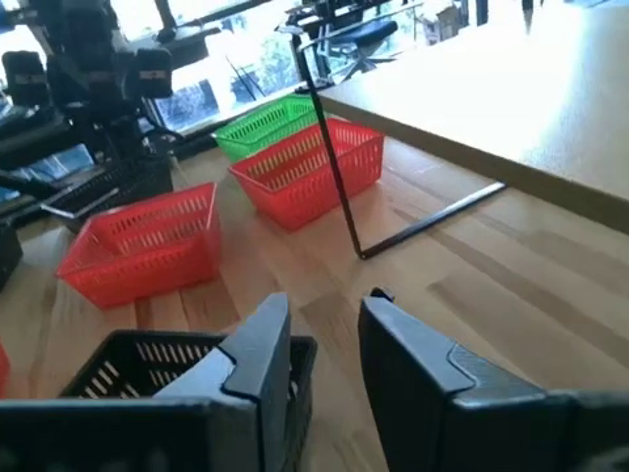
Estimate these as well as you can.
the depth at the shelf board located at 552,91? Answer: It's 21.4 cm away.
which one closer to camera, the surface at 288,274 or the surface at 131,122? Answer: The surface at 288,274 sits closer.
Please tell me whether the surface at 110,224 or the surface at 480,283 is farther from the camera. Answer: My answer is the surface at 110,224.
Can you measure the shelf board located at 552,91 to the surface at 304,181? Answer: Straight line: 25.1 cm.
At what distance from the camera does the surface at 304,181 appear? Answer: Approximately 43.1 cm.
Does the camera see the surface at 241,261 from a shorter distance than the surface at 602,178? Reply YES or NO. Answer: NO.
